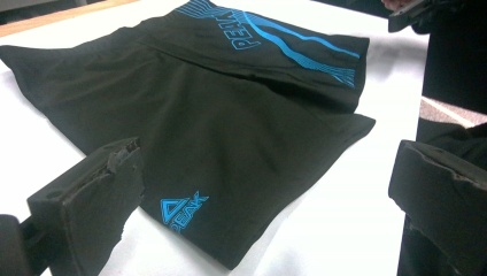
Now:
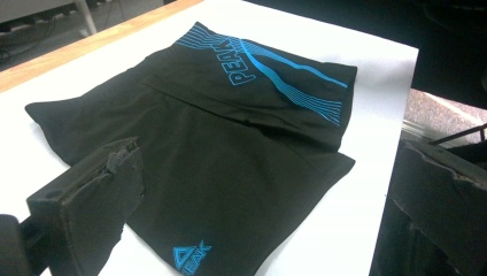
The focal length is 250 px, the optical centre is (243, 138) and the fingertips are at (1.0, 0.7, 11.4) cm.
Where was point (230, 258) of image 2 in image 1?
[232, 212]
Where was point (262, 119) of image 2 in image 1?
[269, 76]
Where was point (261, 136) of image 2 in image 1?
[268, 94]
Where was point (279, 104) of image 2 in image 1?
[288, 65]
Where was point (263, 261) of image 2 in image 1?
[274, 217]
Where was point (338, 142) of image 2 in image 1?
[354, 101]
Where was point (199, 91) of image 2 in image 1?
[198, 52]
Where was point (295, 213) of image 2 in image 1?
[310, 169]
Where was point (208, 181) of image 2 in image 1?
[207, 133]
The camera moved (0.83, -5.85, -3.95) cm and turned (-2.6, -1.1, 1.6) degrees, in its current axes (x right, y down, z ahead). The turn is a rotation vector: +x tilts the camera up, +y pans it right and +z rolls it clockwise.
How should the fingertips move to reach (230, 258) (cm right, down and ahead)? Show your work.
In image 1: (232, 212)
Lens distortion: small
Without the rotation = (232, 212) rotated by (2.6, 1.1, -1.6) degrees = (239, 200)
Parallax in y = 200 - 258 = -58 px
Pixels from centre = 200 - 138 = 62 px
Depth = (focal length * move down - pixels from centre * move ahead) / parallax = (250 * (-5.85) - 62 * (-3.95)) / (-58) = (-1462.5 - (-244.9)) / (-58) = -1217.6 / (-58) = 21.0 cm
Right of the camera = (x - centre x) * depth / focal length = (230 - 243) * 21.0 / 250 = -1.1 cm
Down from the camera = (y - centre y) * depth / focal length = (258 - 138) * 21.0 / 250 = 10.1 cm
From the fingertips = (right, down, depth) - fingertips = (-1.1, 10.1, 21.0) - (1.0, 0.7, 11.4) = (-2.1, 9.4, 9.6) cm
If I closed now, would that point be between the fingertips? no
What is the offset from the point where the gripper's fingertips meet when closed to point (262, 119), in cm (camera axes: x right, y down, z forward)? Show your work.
In image 1: (269, 76)
Lens distortion: small
Without the rotation = (269, 76) rotated by (2.6, 1.1, -1.6) degrees = (272, 63)
Parallax in y = 63 - 119 = -56 px
Pixels from centre = 63 - 138 = -75 px
Depth = (focal length * move down - pixels from centre * move ahead) / parallax = (250 * (-5.85) - (-75) * (-3.95)) / (-56) = (-1462.5 - 296.25) / (-56) = -1758.75 / (-56) = 31.4 cm
Right of the camera = (x - centre x) * depth / focal length = (262 - 243) * 31.4 / 250 = 2.4 cm
Down from the camera = (y - centre y) * depth / focal length = (119 - 138) * 31.4 / 250 = -2.4 cm
From the fingertips = (right, down, depth) - fingertips = (2.4, -2.4, 31.4) - (1.0, 0.7, 11.4) = (1.4, -3.1, 20.0) cm
If I closed now, would that point be between the fingertips? no
